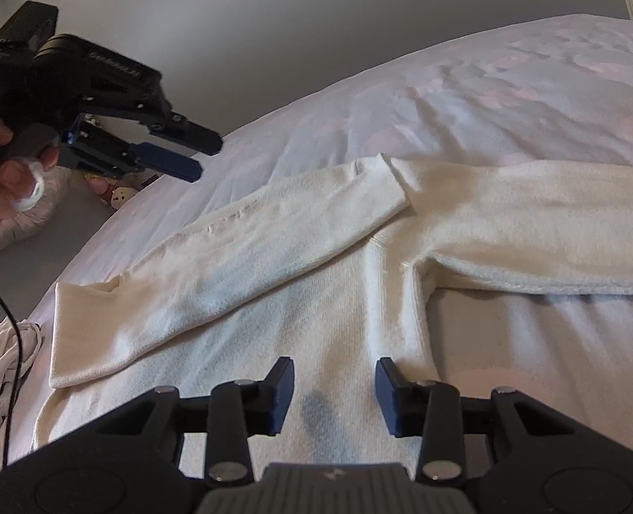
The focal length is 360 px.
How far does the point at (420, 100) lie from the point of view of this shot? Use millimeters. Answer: 442 mm
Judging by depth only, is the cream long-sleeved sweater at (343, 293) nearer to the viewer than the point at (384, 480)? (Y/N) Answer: N
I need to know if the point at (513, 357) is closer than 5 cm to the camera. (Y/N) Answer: N
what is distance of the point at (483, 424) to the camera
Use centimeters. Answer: 8.1 cm
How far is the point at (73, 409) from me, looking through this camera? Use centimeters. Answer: 26.5 cm
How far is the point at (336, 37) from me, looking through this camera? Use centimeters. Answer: 151.0 cm
